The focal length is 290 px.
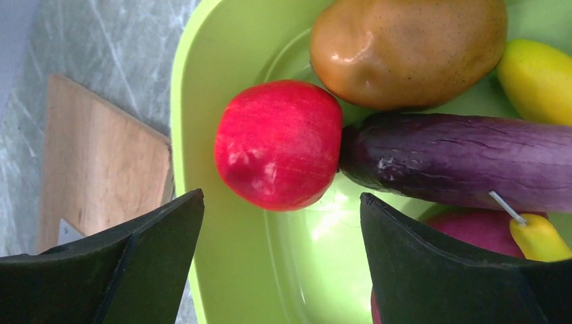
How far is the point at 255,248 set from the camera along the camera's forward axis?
0.724ft

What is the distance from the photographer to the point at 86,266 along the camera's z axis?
65 millimetres

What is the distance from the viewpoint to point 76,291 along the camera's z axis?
6.2 centimetres

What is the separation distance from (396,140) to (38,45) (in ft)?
1.53

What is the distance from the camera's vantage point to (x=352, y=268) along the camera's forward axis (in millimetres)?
208

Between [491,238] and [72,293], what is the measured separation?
0.516ft

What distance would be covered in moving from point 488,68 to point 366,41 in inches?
2.35

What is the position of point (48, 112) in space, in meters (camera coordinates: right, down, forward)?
(-0.303, -0.060, 0.360)

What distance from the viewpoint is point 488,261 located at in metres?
0.06

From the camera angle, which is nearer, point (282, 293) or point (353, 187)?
point (353, 187)

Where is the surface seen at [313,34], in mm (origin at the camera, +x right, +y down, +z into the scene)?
(11, -62, 143)

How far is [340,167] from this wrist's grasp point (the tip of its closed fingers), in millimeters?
43

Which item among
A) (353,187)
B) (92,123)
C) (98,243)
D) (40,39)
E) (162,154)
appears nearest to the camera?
(98,243)

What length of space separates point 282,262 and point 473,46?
0.19 m

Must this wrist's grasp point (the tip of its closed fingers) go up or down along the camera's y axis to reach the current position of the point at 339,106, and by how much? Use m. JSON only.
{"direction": "up", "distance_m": 0.049}

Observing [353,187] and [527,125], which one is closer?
[527,125]

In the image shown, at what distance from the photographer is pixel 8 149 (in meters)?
0.45

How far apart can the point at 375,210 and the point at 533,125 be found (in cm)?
7.1

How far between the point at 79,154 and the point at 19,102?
0.18m

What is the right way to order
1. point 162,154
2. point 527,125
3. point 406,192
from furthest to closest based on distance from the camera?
1. point 162,154
2. point 406,192
3. point 527,125

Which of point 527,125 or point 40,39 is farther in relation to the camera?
point 40,39

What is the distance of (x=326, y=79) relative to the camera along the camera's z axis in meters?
0.15

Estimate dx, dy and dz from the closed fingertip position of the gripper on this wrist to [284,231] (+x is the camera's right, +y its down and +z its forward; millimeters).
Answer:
(0, 36, 79)

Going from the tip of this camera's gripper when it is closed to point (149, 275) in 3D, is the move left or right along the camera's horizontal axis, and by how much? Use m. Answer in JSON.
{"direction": "left", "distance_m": 0.040}

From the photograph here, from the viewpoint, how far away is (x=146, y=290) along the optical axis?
0.09 metres

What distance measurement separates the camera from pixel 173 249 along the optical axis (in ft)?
0.37

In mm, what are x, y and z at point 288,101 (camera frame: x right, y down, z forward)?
(-1, -30, 147)
